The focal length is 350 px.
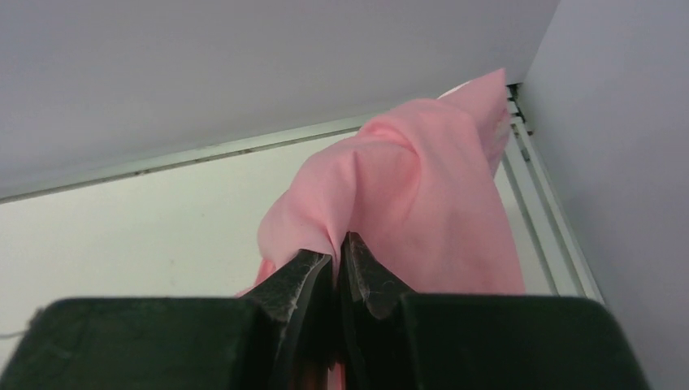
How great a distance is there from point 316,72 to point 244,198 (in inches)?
8.38

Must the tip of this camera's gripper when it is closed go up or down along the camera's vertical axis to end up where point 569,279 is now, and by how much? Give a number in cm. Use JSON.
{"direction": "down", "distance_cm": 8.8}

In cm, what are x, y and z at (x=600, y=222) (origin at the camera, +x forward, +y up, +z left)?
(42.8, -3.4, -31.8)

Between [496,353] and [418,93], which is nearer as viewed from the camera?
[496,353]

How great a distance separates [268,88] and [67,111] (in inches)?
10.83

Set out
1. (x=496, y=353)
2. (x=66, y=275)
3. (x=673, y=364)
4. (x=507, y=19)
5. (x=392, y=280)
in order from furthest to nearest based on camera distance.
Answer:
1. (x=66, y=275)
2. (x=507, y=19)
3. (x=673, y=364)
4. (x=392, y=280)
5. (x=496, y=353)

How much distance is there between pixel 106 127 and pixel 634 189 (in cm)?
67.7

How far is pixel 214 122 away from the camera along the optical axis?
0.541 m

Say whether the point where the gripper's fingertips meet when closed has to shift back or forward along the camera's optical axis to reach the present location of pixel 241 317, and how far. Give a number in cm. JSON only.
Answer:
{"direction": "back", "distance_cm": 11.5}

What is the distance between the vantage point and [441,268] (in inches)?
6.06

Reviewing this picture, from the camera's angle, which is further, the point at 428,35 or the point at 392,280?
the point at 428,35

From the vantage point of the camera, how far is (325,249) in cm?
11.9

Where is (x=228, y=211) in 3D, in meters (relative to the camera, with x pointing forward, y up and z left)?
(0.528, -0.026, 0.169)

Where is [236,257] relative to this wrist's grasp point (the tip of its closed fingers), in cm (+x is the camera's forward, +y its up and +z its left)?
(34.5, -7.0, 14.5)

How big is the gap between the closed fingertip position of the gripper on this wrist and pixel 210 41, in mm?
360

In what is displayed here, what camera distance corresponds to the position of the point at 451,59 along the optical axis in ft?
1.612

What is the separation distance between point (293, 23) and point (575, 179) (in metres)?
0.410

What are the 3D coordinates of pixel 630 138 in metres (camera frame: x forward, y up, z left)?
(0.359, 0.058, -0.298)

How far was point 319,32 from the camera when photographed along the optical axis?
421mm

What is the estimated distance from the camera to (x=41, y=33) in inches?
14.55

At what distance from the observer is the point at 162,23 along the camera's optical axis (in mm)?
379

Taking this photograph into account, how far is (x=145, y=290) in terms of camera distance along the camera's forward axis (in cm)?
49.2

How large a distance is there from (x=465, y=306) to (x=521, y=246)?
0.471 m

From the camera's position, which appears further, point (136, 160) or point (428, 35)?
point (136, 160)

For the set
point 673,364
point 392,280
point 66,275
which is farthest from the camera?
point 66,275

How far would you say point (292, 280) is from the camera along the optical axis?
89 mm

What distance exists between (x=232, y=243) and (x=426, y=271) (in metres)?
0.403
